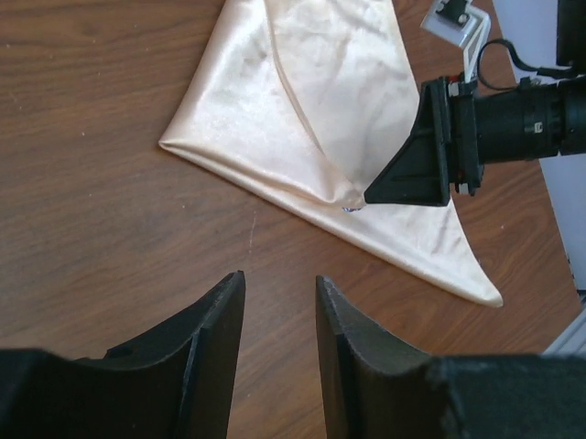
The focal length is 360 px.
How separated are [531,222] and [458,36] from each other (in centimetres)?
41.4

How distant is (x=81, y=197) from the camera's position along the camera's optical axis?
273 millimetres

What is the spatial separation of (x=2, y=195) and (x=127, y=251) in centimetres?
9.1

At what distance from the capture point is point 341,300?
0.110 meters

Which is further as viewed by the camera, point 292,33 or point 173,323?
point 292,33

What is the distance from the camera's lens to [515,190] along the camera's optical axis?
55.2 centimetres

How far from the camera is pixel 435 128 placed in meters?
0.277

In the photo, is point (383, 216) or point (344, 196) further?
point (383, 216)

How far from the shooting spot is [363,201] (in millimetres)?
392

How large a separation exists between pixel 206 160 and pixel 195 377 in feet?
0.872

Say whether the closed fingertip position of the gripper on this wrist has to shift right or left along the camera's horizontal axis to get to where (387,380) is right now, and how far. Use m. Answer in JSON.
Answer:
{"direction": "right", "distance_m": 0.019}

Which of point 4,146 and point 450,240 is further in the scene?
point 450,240

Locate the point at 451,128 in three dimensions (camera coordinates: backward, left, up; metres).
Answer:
(-0.288, -0.124, 0.076)

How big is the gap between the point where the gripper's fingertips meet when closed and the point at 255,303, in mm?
194

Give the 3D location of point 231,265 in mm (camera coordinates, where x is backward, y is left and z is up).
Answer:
(-325, 62, -39)

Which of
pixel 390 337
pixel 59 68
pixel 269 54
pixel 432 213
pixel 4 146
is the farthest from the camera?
pixel 432 213

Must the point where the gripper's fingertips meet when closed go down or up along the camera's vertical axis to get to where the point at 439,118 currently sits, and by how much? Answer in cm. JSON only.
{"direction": "up", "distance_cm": 10.4}

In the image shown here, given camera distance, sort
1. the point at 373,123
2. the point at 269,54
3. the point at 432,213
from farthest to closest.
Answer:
1. the point at 432,213
2. the point at 373,123
3. the point at 269,54

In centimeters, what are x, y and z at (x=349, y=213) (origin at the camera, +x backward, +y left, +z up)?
(-39.0, -5.5, 1.0)

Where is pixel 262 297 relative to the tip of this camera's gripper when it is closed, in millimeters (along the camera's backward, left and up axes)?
(-188, 26, -46)

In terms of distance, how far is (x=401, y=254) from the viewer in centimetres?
41.5

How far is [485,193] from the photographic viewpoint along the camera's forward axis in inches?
20.27

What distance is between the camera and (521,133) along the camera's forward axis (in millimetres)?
267

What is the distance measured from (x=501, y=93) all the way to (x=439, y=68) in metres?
0.240

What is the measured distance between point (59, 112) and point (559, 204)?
2.441 ft

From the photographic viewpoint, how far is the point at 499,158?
285 millimetres

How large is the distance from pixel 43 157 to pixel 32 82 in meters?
0.057
